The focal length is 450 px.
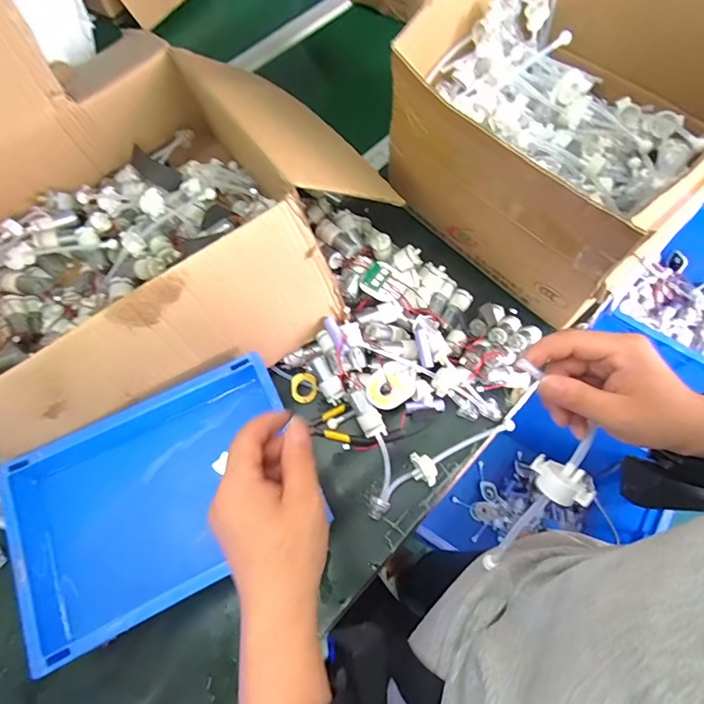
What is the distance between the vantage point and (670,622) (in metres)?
0.180

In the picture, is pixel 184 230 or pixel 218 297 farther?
pixel 184 230

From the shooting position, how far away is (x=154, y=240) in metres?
0.588

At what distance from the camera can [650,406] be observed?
0.268m

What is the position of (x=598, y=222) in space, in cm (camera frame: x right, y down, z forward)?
(22.5, -11.8, 40.8)

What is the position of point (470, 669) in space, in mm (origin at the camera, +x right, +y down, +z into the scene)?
(75, 200, 282)

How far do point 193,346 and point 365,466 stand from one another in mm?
256

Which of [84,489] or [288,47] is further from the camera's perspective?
[288,47]

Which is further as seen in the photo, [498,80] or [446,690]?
[498,80]

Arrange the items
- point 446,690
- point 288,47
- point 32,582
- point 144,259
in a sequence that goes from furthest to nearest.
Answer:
point 288,47 > point 144,259 > point 32,582 > point 446,690

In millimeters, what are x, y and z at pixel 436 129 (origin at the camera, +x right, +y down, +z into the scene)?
(94, -247, 497)

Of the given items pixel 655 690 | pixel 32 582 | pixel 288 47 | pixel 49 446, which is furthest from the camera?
pixel 288 47

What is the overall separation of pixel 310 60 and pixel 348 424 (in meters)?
0.979

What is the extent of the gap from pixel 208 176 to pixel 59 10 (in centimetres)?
44.1

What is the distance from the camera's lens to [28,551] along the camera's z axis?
0.461m

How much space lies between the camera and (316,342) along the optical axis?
596mm

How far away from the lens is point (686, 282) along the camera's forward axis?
4.025 feet

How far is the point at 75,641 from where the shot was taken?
434mm

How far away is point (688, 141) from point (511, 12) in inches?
11.12

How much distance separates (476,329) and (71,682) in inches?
23.74

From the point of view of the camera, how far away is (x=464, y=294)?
2.083 feet

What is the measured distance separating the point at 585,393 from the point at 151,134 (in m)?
0.724

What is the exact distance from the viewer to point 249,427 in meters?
0.272
